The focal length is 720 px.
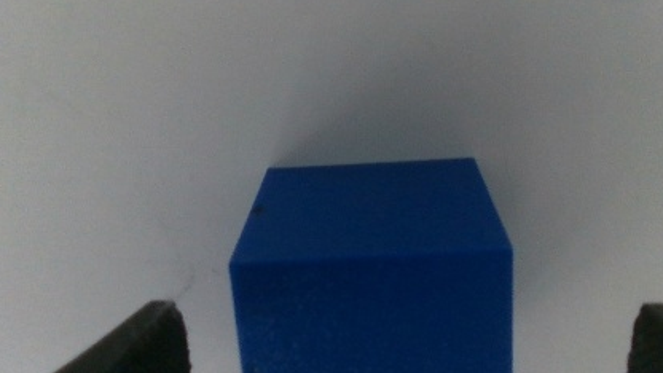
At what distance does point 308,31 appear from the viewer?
165 mm

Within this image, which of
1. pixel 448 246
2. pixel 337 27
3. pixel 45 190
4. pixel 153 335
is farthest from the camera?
pixel 45 190

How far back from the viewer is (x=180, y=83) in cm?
17.3

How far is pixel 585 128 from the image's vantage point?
0.550ft

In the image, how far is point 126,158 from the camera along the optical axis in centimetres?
18.1

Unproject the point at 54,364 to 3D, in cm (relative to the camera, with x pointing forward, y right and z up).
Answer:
(20.5, -7.5, -4.9)

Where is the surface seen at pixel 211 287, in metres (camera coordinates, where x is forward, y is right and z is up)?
(0.197, -0.032, -0.027)

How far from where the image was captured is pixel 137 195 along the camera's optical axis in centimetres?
18.5

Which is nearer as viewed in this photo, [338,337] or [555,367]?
[338,337]

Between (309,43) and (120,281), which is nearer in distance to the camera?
(309,43)

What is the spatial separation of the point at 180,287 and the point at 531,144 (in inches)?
3.91

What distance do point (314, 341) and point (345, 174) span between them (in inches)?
1.64

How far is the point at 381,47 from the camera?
164 mm

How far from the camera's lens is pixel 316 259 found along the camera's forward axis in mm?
135

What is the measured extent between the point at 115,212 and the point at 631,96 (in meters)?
0.130

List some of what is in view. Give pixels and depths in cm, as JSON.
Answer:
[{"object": "blue cube", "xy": [375, 298], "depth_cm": 13.8}]

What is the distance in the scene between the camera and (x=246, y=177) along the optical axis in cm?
18.0

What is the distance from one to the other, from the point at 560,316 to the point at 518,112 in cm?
6.0
